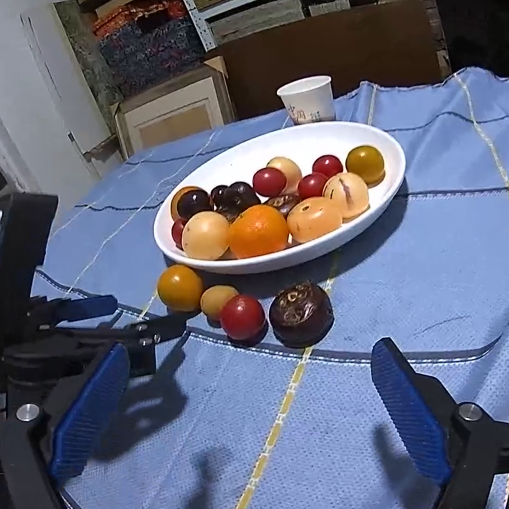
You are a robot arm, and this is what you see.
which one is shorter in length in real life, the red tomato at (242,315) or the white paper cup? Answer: red tomato
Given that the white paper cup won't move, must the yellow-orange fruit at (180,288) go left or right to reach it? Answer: right
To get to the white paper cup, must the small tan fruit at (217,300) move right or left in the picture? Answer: right
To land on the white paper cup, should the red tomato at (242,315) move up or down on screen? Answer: up
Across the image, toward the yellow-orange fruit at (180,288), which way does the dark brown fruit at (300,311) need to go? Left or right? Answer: left
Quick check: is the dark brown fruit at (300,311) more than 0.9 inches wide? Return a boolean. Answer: true
